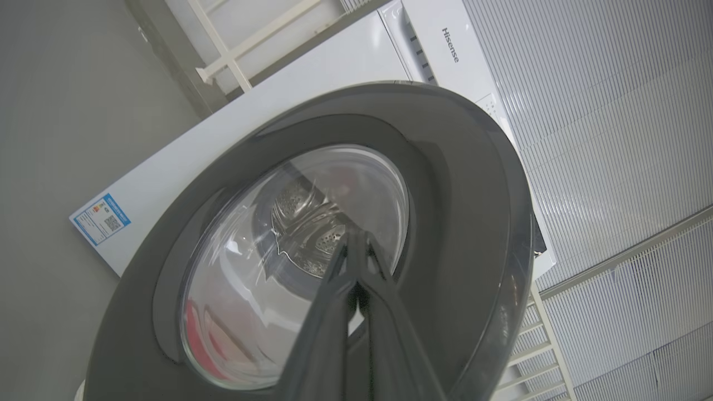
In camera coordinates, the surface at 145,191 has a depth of 48.7 cm.
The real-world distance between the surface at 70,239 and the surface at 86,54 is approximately 49.6 cm.
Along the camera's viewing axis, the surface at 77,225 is 48.6 cm out.
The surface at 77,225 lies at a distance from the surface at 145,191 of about 15.6 cm.
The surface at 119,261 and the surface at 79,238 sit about 8.0 cm from each other.
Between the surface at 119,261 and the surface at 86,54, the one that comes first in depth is the surface at 119,261.
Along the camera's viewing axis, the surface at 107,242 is 50.9 cm out.
